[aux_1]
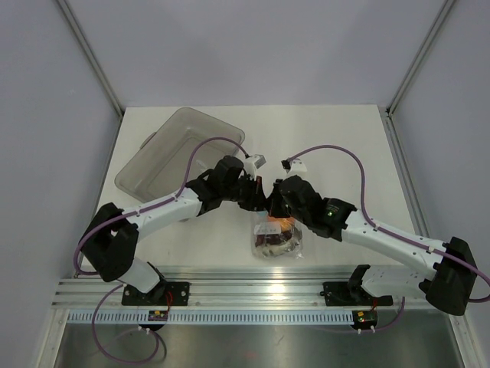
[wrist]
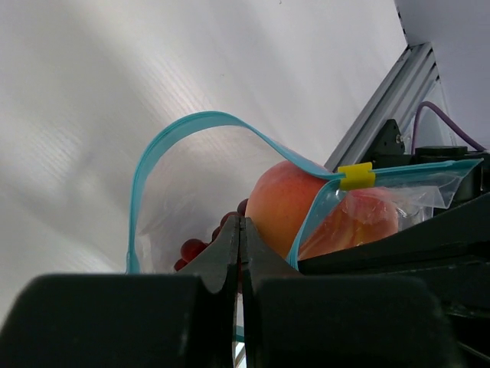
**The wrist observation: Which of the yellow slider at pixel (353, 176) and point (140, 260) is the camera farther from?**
point (140, 260)

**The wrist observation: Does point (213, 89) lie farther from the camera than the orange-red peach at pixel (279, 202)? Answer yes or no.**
yes

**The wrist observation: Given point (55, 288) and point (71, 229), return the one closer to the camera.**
point (55, 288)

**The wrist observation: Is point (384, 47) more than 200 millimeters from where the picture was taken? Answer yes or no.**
yes

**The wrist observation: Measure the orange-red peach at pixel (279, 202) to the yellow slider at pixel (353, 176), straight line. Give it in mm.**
35 millimeters

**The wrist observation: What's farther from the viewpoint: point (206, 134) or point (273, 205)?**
point (206, 134)

